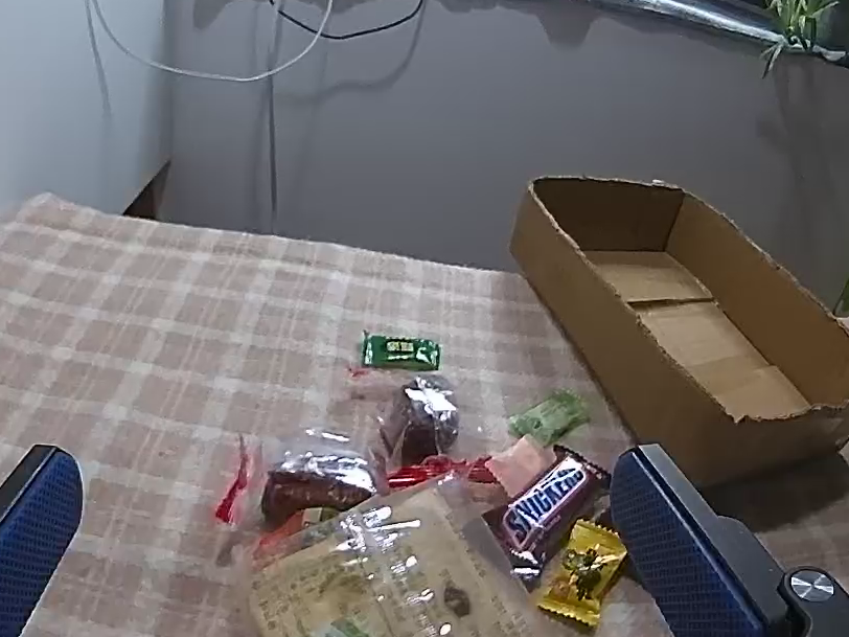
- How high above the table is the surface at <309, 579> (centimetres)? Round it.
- 4 cm
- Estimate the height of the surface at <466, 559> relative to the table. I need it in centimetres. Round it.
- 5 cm
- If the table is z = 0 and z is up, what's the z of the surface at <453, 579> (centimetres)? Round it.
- 5 cm
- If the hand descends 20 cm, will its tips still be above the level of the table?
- no
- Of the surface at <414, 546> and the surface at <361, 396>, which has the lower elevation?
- the surface at <361, 396>
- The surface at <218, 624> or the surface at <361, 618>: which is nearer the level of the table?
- the surface at <218, 624>
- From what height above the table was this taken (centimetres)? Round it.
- 23 cm
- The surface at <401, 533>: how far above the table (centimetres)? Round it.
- 5 cm
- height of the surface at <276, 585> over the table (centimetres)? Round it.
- 4 cm
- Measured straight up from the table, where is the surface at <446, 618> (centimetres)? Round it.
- 5 cm
